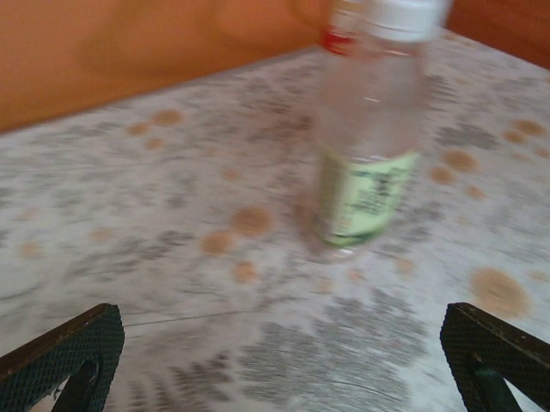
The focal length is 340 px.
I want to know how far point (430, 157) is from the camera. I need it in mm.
394mm.
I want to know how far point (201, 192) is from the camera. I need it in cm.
34.0cm.
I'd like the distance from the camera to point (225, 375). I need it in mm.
226mm.
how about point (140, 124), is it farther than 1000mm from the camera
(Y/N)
N.
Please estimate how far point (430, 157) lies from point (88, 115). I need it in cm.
42.6cm.
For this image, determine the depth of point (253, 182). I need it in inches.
13.9in.
